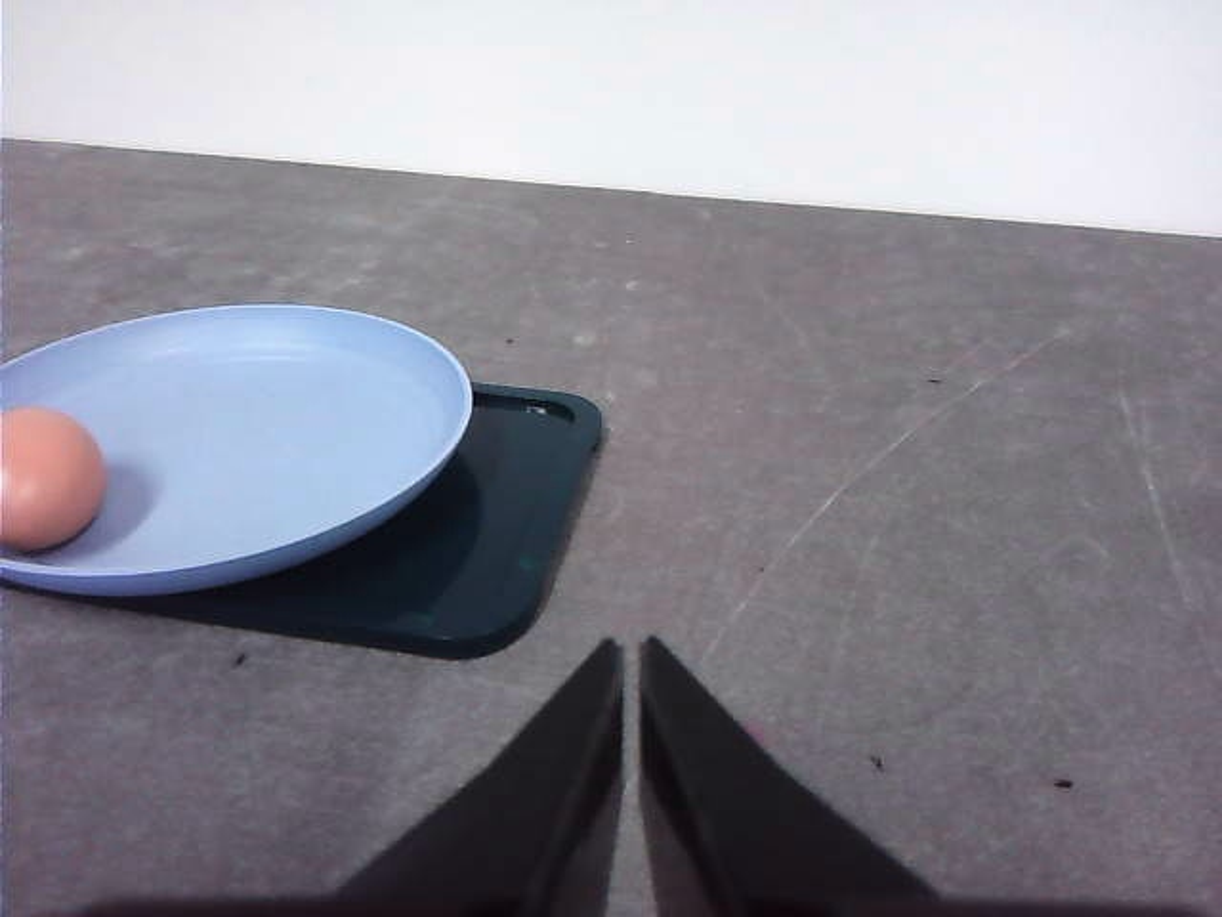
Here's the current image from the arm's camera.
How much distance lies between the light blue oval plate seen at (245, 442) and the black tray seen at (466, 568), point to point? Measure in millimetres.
122
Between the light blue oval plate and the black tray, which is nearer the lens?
black tray
